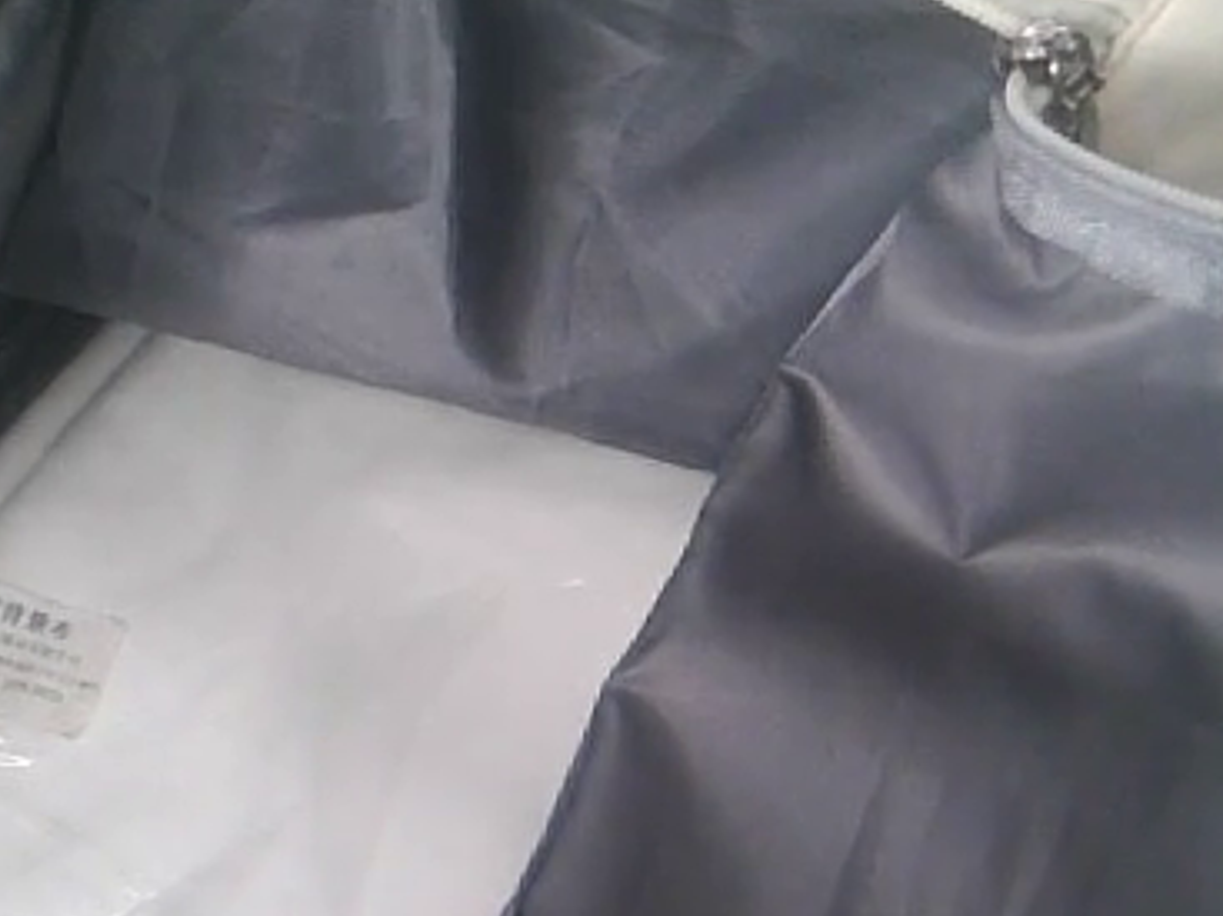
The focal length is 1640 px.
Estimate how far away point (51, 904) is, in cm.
34.6
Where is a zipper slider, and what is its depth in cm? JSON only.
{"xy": [1054, 54], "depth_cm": 26.0}
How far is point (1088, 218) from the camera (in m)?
0.248
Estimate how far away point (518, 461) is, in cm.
36.4
